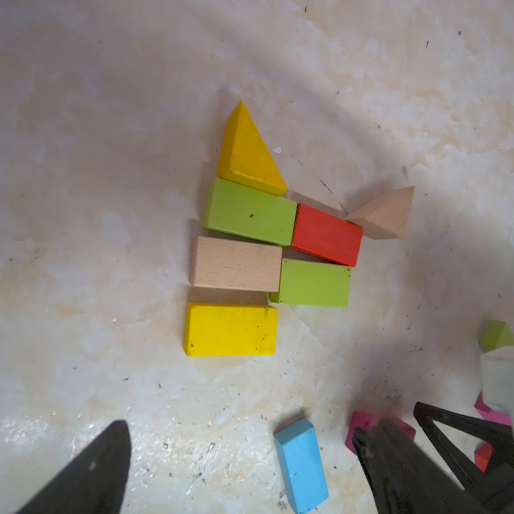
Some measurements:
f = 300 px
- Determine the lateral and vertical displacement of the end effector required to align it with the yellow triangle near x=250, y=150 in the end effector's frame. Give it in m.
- right: 0.001 m and up: 0.064 m
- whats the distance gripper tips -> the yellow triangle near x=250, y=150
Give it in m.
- 0.144 m
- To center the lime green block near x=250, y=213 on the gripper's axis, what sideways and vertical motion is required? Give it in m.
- right: 0.001 m and up: 0.028 m
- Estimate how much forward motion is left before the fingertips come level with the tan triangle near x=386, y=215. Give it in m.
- 0.153 m
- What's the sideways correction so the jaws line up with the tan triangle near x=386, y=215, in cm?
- right: 10.1 cm
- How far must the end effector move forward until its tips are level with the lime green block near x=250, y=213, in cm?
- 12.9 cm
